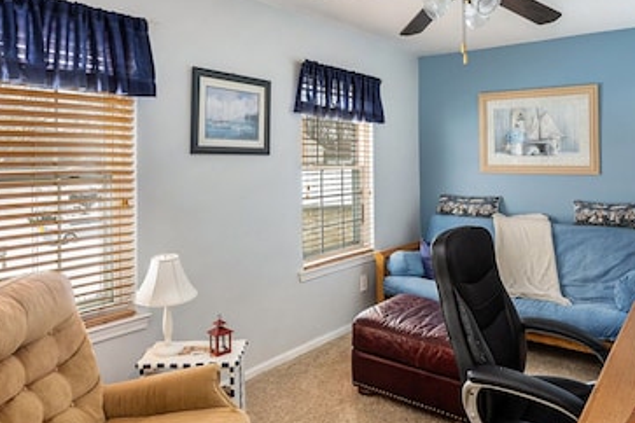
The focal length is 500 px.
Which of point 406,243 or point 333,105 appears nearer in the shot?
point 333,105

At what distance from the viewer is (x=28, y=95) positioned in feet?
7.68

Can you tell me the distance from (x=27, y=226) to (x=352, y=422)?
6.14ft

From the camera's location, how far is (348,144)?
417 cm

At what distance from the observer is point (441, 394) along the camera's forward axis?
273cm

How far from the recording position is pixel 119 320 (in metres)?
2.72

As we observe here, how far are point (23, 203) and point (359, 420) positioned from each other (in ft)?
6.47

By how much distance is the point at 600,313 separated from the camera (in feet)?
10.5

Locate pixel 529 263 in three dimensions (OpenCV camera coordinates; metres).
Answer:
(1.72, 0.41, 3.89)

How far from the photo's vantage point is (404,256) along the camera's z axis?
417cm

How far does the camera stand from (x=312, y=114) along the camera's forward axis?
3629 mm

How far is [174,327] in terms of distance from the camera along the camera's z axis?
3.01m

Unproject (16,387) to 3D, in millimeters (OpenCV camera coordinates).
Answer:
(-915, 530, 1757)

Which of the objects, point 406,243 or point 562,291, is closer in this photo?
point 562,291

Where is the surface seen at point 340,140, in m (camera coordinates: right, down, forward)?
(0.21, -0.60, 4.08)

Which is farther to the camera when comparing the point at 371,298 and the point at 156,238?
the point at 371,298

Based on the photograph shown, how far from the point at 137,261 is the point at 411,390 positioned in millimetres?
1639

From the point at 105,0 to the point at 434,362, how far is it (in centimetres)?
252

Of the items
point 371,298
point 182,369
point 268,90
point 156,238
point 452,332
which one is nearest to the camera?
point 452,332

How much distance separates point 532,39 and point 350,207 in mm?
2163

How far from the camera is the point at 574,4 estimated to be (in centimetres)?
306

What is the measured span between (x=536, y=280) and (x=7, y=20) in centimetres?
368

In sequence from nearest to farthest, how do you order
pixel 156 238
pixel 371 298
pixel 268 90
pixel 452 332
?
pixel 452 332 < pixel 156 238 < pixel 268 90 < pixel 371 298
